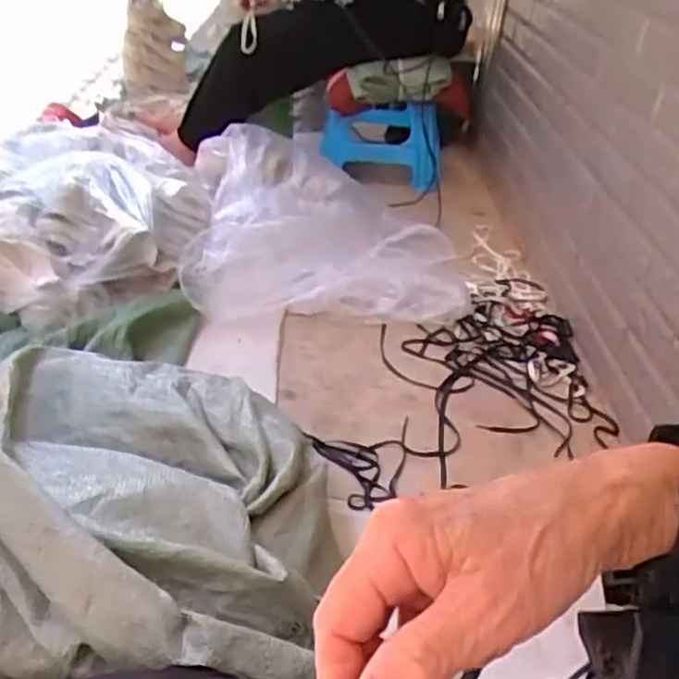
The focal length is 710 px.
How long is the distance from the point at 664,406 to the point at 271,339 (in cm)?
68.3

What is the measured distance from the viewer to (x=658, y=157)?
3.422ft

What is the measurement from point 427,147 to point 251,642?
1574mm

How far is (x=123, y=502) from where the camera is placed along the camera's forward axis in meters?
0.652

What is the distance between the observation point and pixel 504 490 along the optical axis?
0.255 metres

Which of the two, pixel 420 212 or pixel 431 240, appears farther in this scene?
pixel 420 212

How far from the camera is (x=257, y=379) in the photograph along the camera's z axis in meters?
1.319

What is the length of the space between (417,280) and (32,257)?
70.2 cm

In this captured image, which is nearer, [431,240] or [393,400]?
[393,400]

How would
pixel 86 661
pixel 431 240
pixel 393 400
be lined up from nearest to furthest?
pixel 86 661, pixel 393 400, pixel 431 240

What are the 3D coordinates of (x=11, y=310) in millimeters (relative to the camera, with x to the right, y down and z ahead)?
(-607, -54, 1313)

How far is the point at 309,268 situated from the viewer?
1.389m

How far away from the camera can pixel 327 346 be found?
4.329 ft

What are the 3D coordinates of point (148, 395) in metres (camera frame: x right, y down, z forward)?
(-0.231, 0.068, 0.858)

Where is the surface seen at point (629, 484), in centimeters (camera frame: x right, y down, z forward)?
(10.2, 5.1, 25.0)

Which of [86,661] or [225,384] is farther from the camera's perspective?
[225,384]

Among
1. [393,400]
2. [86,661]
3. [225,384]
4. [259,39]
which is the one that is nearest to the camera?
[86,661]

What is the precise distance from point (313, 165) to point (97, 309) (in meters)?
0.683

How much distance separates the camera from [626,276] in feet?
3.658

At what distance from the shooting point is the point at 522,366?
4.120 ft

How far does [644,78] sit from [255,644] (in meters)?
0.954

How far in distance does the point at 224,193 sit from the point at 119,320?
16.29 inches

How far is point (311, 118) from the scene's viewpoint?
232.1 cm
